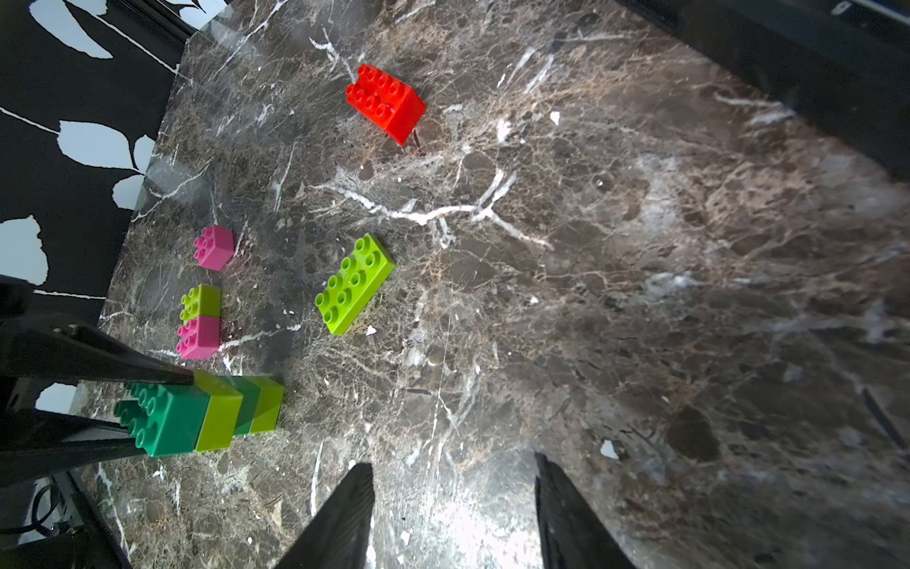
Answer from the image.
Taking x to grow rightward, would the offset dx = x_centre - x_object for the single pink brick near (214, 247) be negative or positive?
Answer:
positive
From the camera's view, the single pink brick near (214, 247) is not on which side of the long lime brick near (354, 283): right or left?
Answer:
right
